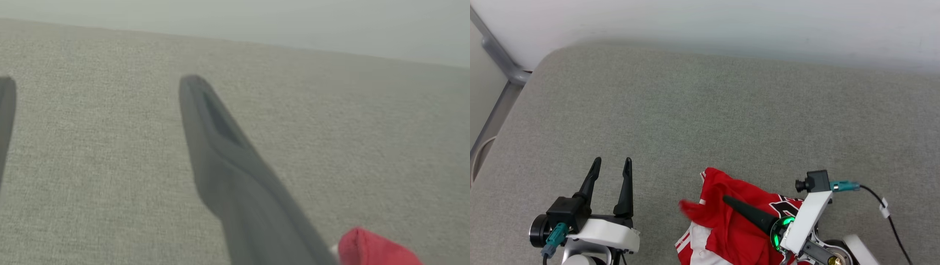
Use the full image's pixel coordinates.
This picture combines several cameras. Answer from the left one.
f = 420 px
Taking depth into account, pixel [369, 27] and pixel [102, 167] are 55 centimeters apart.
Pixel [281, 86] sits 41 centimeters from the camera.
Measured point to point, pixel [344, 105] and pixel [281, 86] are 5 centimeters apart.
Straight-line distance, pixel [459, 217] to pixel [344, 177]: 7 centimeters.
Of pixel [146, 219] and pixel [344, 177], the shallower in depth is pixel [146, 219].
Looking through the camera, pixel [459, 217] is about 33 centimeters away.
